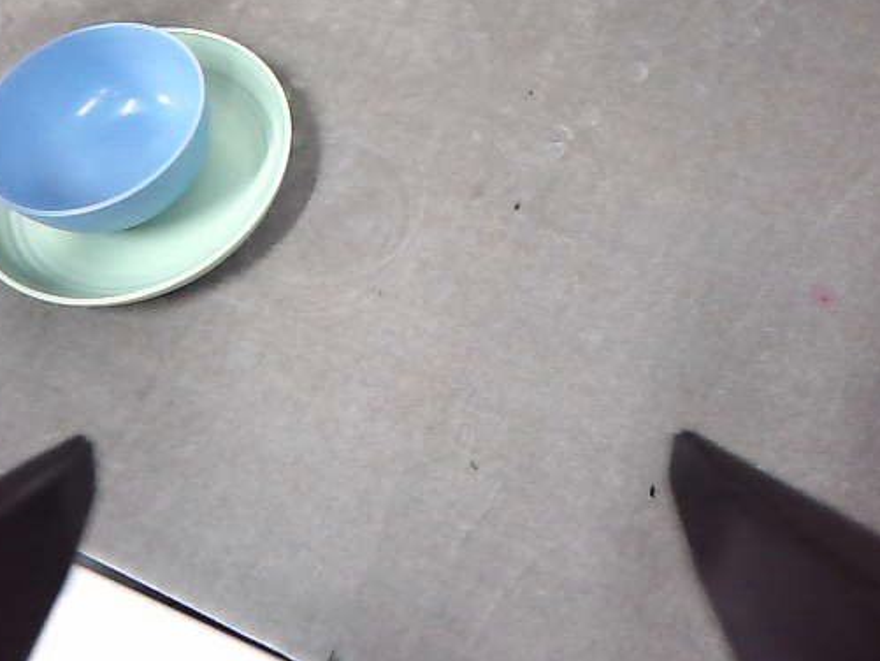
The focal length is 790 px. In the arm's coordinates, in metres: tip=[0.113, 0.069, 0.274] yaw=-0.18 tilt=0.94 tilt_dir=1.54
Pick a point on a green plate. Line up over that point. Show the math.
Green plate: pixel (72, 269)
Going straight down, the gripper lands at: (498, 652)
Offset right in the image ≈ -0.234 m
Offset up in the image ≈ 0.204 m
Image right, in the arm's axes = (cos(yaw), sin(yaw)) = (cos(-0.18), sin(-0.18)) = (0.984, -0.179)
Image up, in the arm's axes = (-sin(yaw), cos(yaw)) = (0.179, 0.984)
Move = offset right × image right + offset up × image up = -0.234 × (0.984, -0.179) + 0.204 × (0.179, 0.984) = (-0.194, 0.243) m
Goal = tip + move = (0.113, 0.069) + (-0.194, 0.243) = (-0.081, 0.312) m
Distance to move = √((-0.194)² + 0.243²) = 0.311 m
Lined up before moving (within 0.02 m)? 0.311 ≥ 0.02, so no
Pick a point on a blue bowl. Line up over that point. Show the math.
Blue bowl: pixel (88, 143)
Going straight down, the gripper lands at: (498, 652)
Offset right in the image ≈ -0.232 m
Offset up in the image ≈ 0.285 m
Image right, in the arm's axes = (cos(yaw), sin(yaw)) = (cos(-0.18), sin(-0.18)) = (0.984, -0.179)
Image up, in the arm's axes = (-sin(yaw), cos(yaw)) = (0.179, 0.984)
Move = offset right × image right + offset up × image up = -0.232 × (0.984, -0.179) + 0.285 × (0.179, 0.984) = (-0.177, 0.322) m
Goal = tip + move = (0.113, 0.069) + (-0.177, 0.322) = (-0.064, 0.391) m
Distance to move = √((-0.177)² + 0.322²) = 0.367 m
Lined up before moving (within 0.02 m)? 0.367 ≥ 0.02, so no
